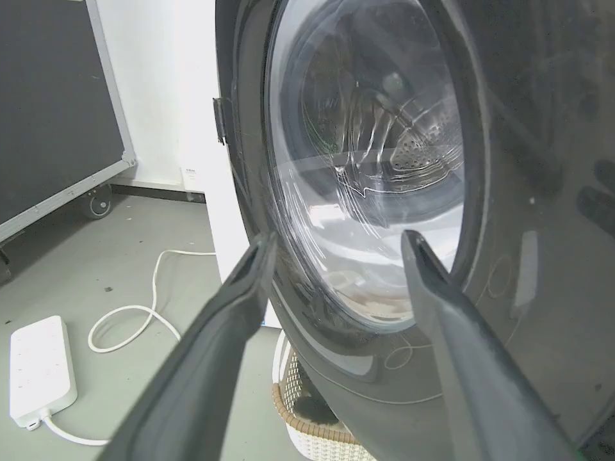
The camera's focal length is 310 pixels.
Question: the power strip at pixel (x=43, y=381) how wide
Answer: Approximately 11.6 cm.

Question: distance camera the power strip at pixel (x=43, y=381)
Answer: The camera is 55.0 cm from the power strip at pixel (x=43, y=381).

